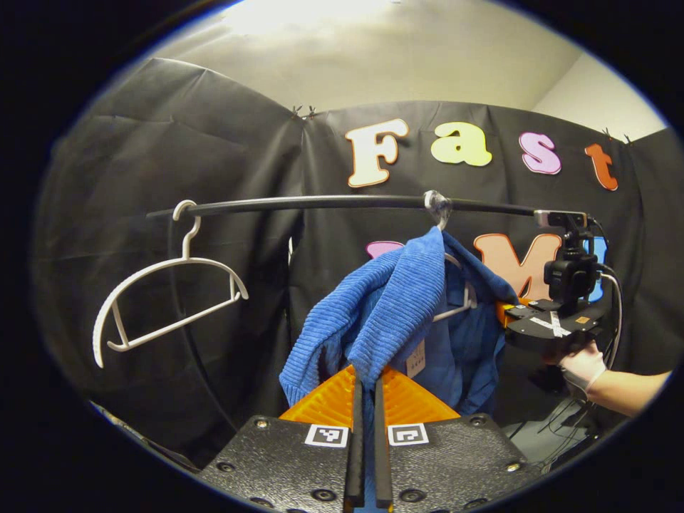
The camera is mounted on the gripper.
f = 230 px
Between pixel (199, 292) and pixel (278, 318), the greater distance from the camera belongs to pixel (278, 318).
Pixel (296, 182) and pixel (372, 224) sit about 369 mm from each other.
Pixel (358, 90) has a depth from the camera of 810 mm.
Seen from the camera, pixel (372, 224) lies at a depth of 786 mm.
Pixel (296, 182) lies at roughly 861 mm from the camera.
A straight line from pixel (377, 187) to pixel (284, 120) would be 541 mm long.
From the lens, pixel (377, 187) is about 753 mm away.
